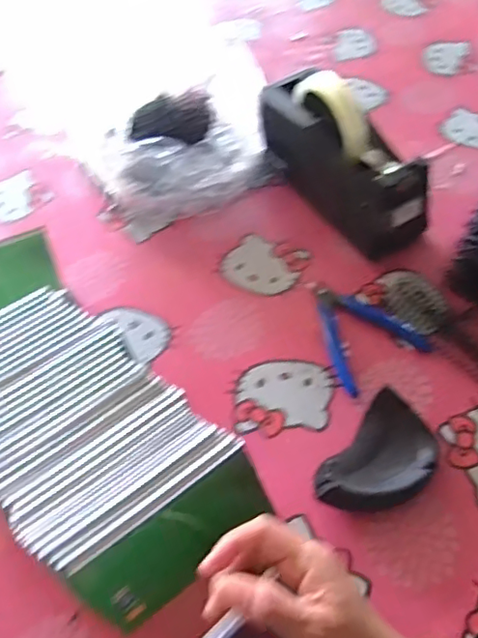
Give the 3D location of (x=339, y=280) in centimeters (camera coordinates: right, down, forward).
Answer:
(9.8, -3.7, 54.2)

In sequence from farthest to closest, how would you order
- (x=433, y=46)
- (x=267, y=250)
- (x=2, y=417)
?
1. (x=433, y=46)
2. (x=267, y=250)
3. (x=2, y=417)

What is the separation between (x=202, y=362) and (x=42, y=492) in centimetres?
17.5

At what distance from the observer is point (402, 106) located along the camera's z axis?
0.696 metres

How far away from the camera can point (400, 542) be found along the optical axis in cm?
41.1

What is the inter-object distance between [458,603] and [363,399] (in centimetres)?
16.0

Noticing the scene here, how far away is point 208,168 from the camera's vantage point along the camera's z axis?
573 millimetres

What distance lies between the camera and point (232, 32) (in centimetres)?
83.9

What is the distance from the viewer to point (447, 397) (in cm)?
46.2

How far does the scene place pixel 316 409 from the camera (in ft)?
1.543

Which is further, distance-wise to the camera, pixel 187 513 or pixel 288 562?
pixel 187 513

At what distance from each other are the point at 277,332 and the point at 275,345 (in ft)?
0.047

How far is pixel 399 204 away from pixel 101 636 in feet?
1.378

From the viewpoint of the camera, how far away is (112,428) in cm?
40.6

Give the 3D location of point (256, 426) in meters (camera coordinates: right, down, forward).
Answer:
(0.015, 0.088, 0.463)

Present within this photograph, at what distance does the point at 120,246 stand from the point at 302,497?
319 millimetres

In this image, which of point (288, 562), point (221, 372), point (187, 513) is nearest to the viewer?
point (288, 562)

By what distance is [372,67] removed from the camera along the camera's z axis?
2.437 ft

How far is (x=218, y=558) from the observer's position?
0.332 m

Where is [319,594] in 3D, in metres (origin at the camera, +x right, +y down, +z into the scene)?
(0.045, 0.151, 0.313)

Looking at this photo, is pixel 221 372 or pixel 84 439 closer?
pixel 84 439

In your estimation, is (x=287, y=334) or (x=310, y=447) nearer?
(x=310, y=447)

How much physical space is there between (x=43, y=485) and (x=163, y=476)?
0.080 meters
